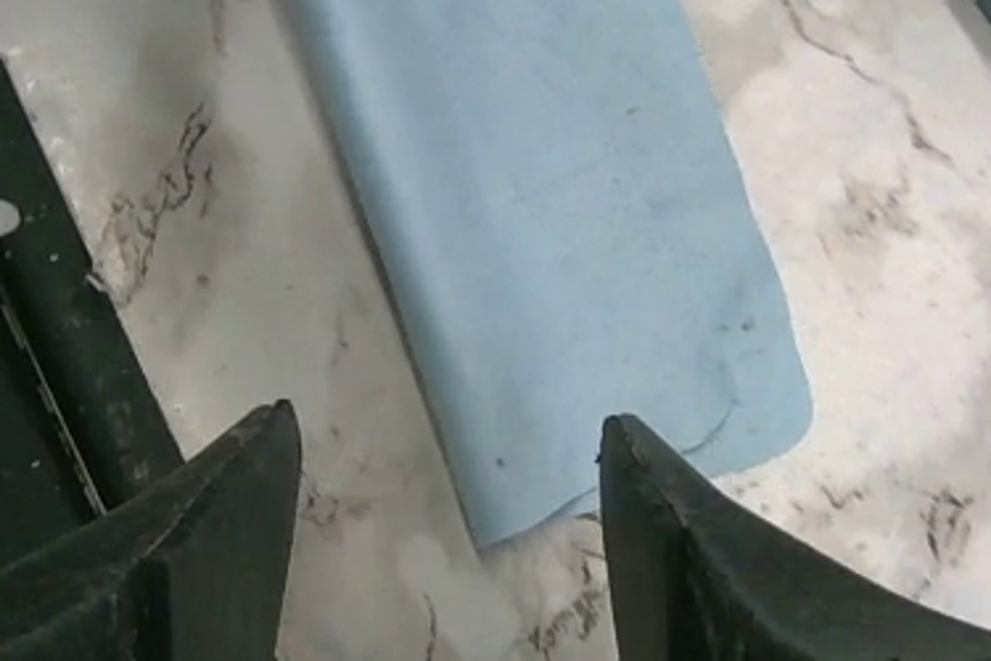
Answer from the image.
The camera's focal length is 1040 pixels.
I need to line up with the light-blue cloth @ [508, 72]. How far sideways, in centimetres?
Right 1.1 centimetres
Tell me whether the jaws would still fall short of the light-blue cloth once pushed 20 centimetres along their axis. Answer yes or no.
No
